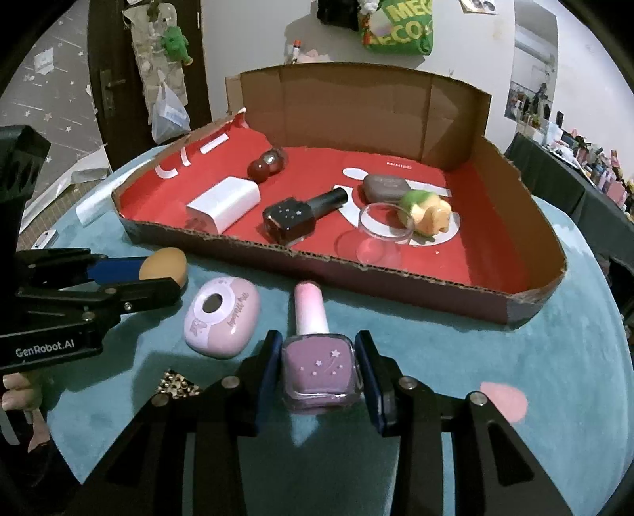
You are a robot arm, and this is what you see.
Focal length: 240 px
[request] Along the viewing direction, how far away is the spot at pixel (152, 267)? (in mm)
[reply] 140 mm
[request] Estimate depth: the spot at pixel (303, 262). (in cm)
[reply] 13.5 cm
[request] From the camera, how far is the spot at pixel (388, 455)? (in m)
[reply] 0.093 m
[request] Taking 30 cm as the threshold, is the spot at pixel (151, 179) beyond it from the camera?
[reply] No
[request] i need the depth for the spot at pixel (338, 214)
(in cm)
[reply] 21.3 cm
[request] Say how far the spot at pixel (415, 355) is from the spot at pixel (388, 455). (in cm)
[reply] 6.1 cm
